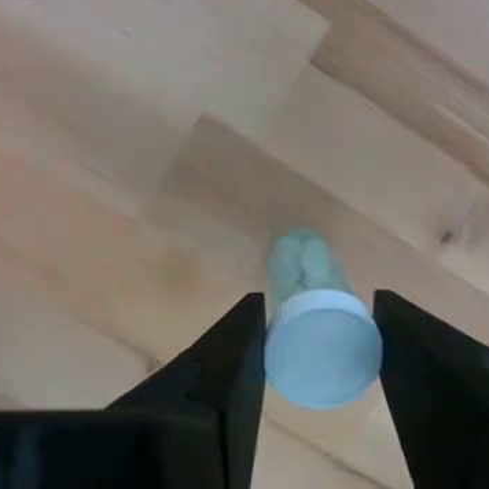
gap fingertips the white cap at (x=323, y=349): 13 mm
